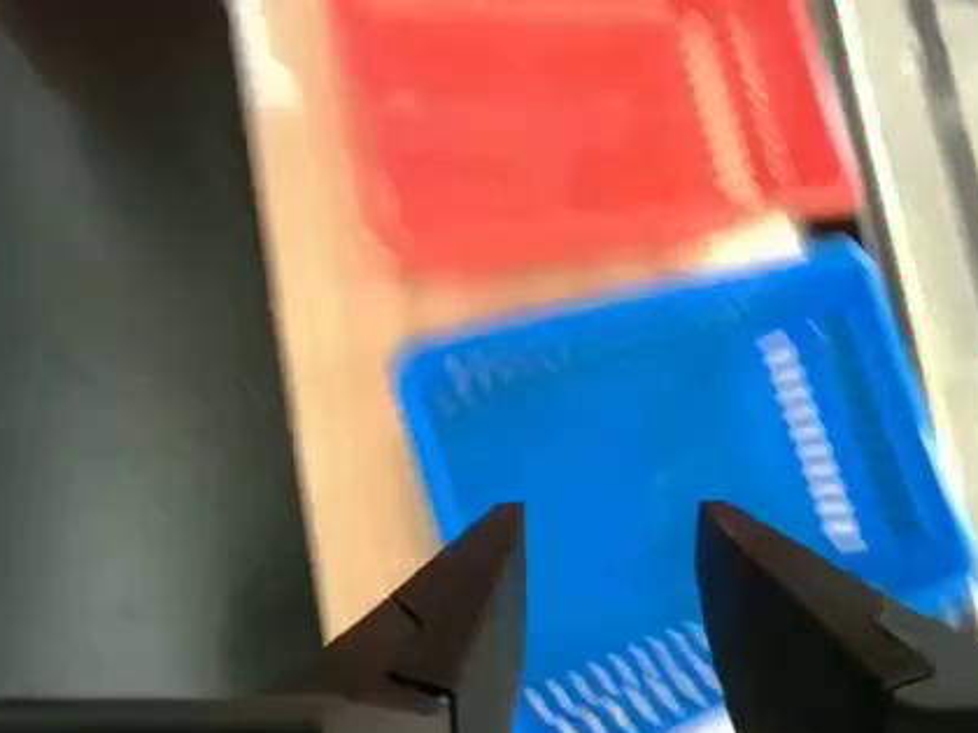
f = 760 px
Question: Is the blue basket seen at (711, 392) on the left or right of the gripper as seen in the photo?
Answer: right

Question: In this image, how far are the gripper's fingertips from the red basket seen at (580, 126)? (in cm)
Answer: 21.2 cm

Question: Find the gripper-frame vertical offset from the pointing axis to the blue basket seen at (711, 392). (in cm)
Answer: 3.3 cm down

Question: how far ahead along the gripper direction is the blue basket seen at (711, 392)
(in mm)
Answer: 165 mm

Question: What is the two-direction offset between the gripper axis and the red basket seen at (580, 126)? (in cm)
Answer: 0.3 cm left; 5.7 cm up

